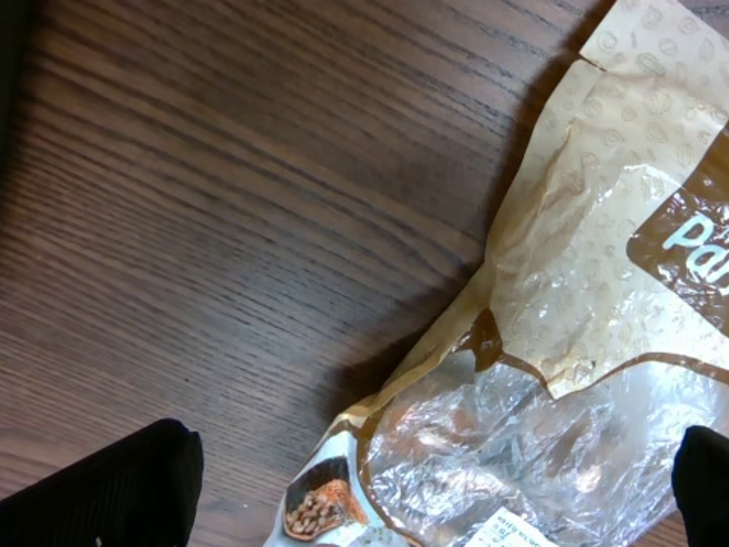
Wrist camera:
> to reach the PanTree bag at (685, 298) do the jaws go right? Yes or no?
Yes
> How much more forward travel do the fingers need to be level with the PanTree bag?
Roughly 58 millimetres
